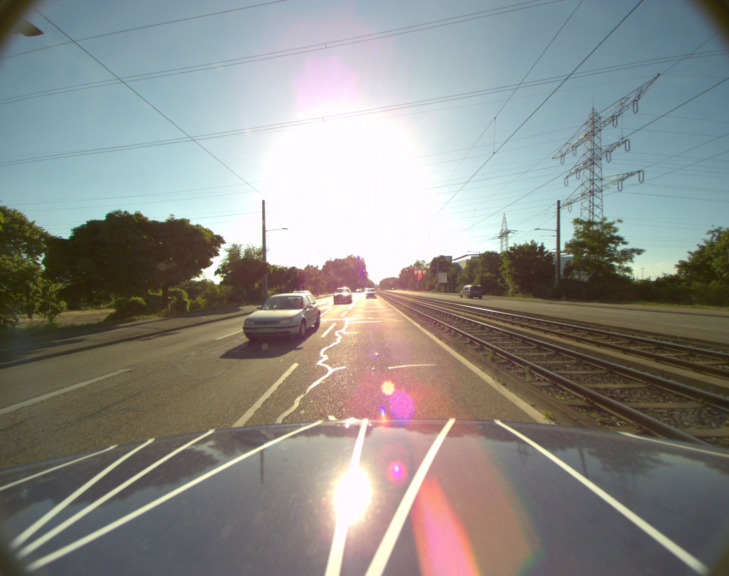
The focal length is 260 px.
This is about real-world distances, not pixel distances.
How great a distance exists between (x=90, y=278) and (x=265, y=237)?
18.1 metres

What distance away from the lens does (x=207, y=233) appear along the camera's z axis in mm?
14791

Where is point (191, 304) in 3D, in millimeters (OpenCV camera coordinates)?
(-29266, 2214, 43007)

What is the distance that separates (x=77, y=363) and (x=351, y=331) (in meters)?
7.61

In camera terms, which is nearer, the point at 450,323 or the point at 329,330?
the point at 329,330

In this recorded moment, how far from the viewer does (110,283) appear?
12193mm

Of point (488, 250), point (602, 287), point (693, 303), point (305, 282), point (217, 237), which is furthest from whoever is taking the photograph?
point (488, 250)

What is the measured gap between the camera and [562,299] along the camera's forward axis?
2831cm

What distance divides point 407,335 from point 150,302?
39.5 meters

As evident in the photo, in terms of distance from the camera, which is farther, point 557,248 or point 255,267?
point 557,248

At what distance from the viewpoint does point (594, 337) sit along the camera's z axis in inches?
338

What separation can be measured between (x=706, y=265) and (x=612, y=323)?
45.3 ft

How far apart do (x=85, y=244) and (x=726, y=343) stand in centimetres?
2297

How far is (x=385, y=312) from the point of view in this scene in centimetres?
1656

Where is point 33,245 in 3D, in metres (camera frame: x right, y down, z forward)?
(-28.62, -3.93, 22.02)

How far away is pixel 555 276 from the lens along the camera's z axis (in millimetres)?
34149

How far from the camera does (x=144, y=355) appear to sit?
7086mm

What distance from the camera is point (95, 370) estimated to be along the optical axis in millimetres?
5803

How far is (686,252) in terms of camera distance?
60.7ft

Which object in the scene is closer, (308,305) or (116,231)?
(308,305)

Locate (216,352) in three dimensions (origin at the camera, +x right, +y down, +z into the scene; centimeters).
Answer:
(-411, 171, 706)

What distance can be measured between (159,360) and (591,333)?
13.1m

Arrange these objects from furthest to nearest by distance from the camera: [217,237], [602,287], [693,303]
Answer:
[602,287] → [693,303] → [217,237]
